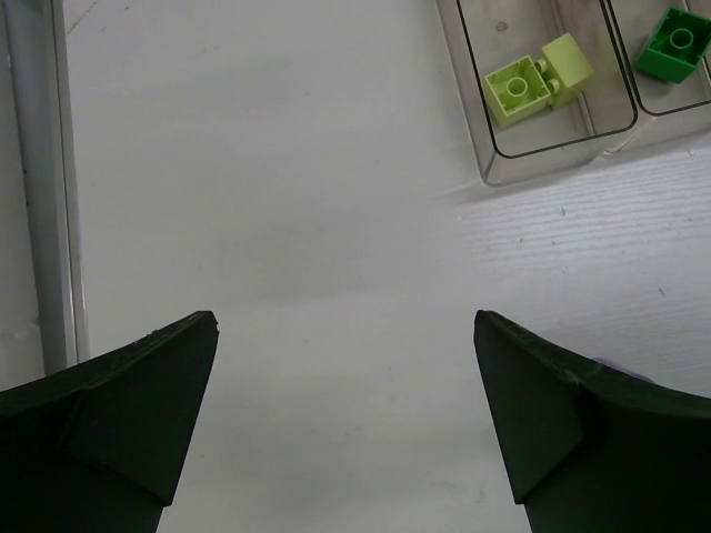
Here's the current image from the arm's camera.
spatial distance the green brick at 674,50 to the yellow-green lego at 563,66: 69 millimetres
